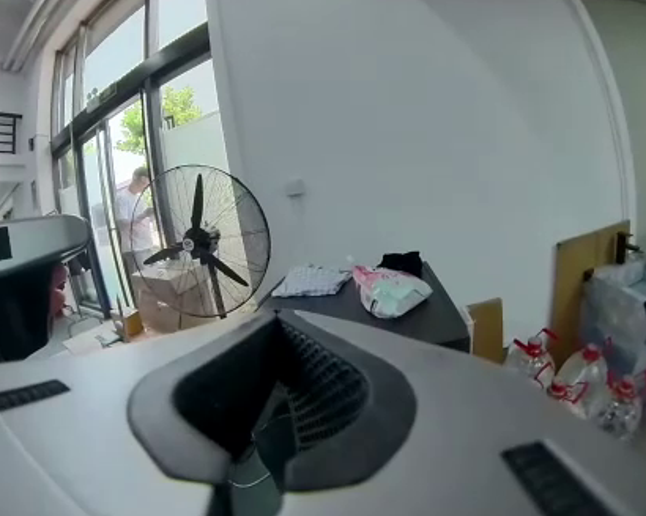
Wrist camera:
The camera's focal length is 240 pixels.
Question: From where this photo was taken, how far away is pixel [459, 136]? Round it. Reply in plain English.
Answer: It's 109 centimeters away.

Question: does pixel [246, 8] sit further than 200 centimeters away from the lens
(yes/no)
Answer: no

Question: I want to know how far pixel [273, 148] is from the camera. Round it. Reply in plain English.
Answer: 131 centimeters.

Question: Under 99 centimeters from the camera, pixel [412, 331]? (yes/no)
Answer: yes

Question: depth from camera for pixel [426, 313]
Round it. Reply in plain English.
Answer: Maybe 67 centimeters.

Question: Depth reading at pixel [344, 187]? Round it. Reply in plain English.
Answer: The camera is 131 centimeters from pixel [344, 187].

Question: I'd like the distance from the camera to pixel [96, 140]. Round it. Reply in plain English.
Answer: 200 centimeters or so.

